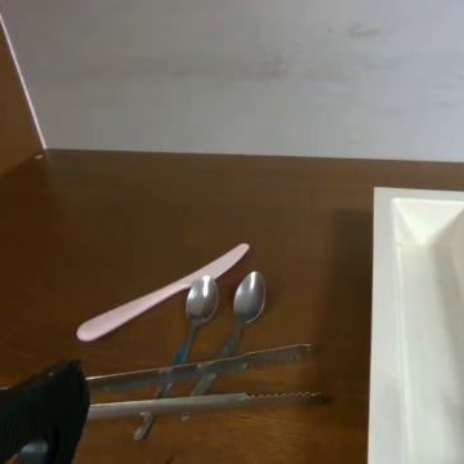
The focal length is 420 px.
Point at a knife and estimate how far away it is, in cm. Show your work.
Position in the image: (98, 326)
Edge pixels: (77, 337), (245, 253)
Span in pixels = √((245 - 77)² + (337 - 253)²) = 188 px
Physical span ≈ 16.5 cm
Depth = focal length × physical span / span in pixels = 420 × 16.5 / 188 = 36.9 cm
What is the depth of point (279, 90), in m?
0.577
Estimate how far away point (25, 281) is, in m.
0.403
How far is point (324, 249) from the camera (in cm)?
42.6
